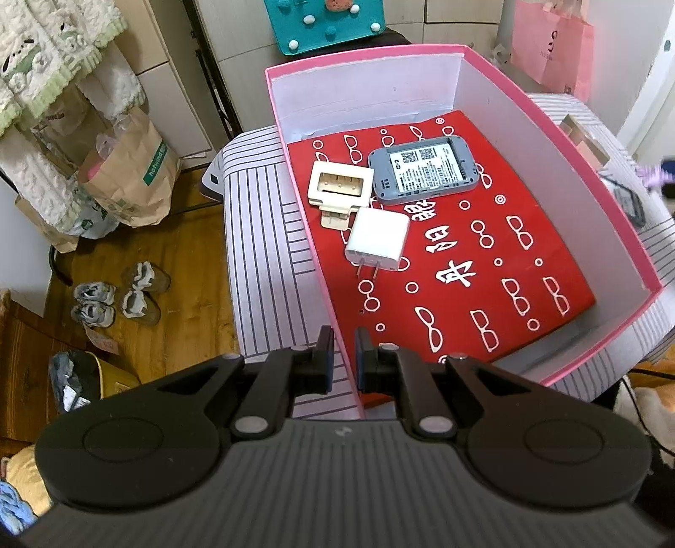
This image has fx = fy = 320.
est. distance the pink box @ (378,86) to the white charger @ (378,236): 0.159 m.
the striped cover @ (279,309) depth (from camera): 0.249 m.
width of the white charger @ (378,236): 0.041 m.
